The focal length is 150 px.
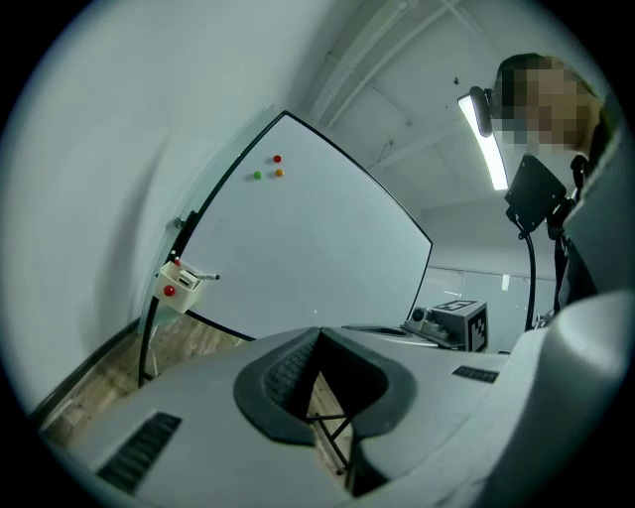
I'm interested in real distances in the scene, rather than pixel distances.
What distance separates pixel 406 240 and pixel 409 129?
220.7 centimetres

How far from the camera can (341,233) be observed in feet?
2.021

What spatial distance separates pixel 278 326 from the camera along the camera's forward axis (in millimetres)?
524

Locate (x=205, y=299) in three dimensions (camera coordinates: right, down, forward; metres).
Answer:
(-0.377, 0.156, 0.429)

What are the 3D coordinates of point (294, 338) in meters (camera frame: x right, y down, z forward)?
(-0.015, 0.055, 0.088)

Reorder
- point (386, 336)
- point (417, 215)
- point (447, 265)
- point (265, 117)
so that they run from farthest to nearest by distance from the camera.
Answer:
point (417, 215) > point (447, 265) > point (265, 117) > point (386, 336)

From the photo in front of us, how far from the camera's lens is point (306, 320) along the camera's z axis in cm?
56.5

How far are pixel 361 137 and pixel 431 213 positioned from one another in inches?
94.27

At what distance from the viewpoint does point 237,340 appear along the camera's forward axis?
5.376 ft

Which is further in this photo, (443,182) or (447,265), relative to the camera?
(447,265)

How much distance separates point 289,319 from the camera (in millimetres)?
540

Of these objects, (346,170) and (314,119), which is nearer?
(346,170)

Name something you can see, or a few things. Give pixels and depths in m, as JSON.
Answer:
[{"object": "whiteboard", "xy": [297, 247], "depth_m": 0.547}]

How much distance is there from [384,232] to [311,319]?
1.761ft

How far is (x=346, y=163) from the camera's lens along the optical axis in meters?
0.620

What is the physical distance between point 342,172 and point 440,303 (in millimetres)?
3054

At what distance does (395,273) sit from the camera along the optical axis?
29.54 inches

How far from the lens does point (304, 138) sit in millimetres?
544
